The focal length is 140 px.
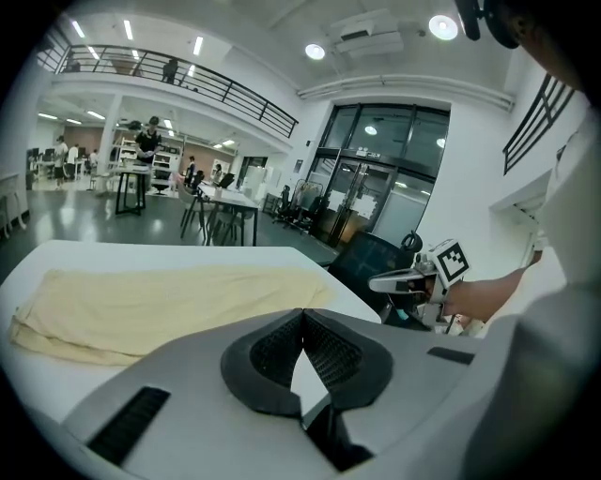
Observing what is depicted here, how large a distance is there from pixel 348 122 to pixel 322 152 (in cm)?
134.7

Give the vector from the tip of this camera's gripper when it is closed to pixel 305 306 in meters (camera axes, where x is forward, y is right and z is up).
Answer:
(0.299, 0.004, -0.154)

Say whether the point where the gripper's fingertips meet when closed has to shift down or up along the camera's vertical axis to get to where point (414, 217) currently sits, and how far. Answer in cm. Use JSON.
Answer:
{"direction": "up", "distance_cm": 52.8}

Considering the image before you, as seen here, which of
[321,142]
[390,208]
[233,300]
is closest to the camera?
[233,300]

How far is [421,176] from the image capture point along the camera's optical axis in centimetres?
245.9

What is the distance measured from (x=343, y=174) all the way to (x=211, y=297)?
4154 millimetres

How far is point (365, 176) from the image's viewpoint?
329.5 cm

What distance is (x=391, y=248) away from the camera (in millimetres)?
913

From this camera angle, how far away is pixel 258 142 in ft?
14.57

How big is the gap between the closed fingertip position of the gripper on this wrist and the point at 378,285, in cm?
19.9

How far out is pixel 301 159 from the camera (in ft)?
14.25

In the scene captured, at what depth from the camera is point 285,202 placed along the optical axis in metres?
3.94

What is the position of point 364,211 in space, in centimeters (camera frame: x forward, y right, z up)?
(332.3, 157.0, 67.5)

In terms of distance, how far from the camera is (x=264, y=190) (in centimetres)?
492.4

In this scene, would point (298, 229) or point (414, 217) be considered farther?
point (298, 229)

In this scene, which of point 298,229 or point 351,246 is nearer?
point 351,246

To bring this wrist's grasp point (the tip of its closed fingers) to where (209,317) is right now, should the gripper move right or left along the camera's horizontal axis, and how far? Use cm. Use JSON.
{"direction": "left", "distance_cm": 21.1}

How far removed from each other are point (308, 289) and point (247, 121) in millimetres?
4854

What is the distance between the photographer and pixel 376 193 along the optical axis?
123.83 inches

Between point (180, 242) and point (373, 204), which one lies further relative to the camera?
point (373, 204)

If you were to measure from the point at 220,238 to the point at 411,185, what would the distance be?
404.6 centimetres

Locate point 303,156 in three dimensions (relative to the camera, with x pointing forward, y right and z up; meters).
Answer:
(4.300, 0.073, 2.729)

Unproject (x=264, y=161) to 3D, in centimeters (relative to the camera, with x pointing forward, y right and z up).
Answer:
(561.9, -161.5, 334.3)

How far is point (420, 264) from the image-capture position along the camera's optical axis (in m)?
0.24

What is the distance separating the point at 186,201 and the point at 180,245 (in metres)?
0.59

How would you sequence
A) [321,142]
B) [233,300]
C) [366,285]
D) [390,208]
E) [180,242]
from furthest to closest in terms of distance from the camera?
[321,142] → [390,208] → [180,242] → [366,285] → [233,300]

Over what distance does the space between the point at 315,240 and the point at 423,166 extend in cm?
329.9
